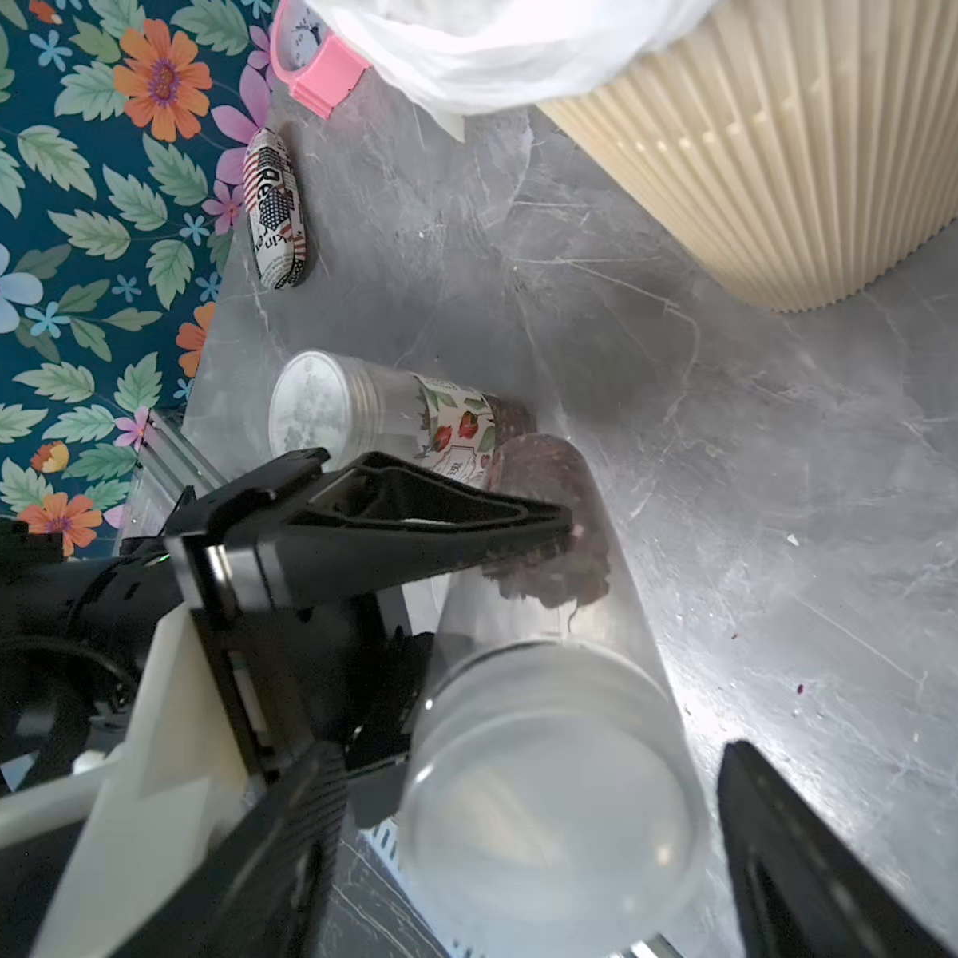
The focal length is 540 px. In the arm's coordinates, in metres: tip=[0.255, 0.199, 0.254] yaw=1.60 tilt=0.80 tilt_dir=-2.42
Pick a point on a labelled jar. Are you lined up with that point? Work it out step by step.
Labelled jar: pixel (427, 415)
Where the gripper would land, going straight down: (758, 615)
Gap right in the picture ≈ -0.140 m
Gap up in the picture ≈ 0.099 m
Picture right, in the arm's axes = (cos(yaw), sin(yaw)) = (cos(1.60), sin(1.60)) = (-0.029, 1.000)
Picture up, in the arm's axes = (-sin(yaw), cos(yaw)) = (-1.000, -0.029)
Move = gap right × picture right + gap up × picture up = -0.140 × (-0.029, 1.000) + 0.099 × (-1.000, -0.029) = (-0.095, -0.143) m
Goal = tip + move = (0.255, 0.199) + (-0.095, -0.143) = (0.160, 0.056) m
Distance to move = √((-0.095)² + (-0.143)²) = 0.172 m
Lined up (within 0.02 m)? 0.172 ≥ 0.02, so no
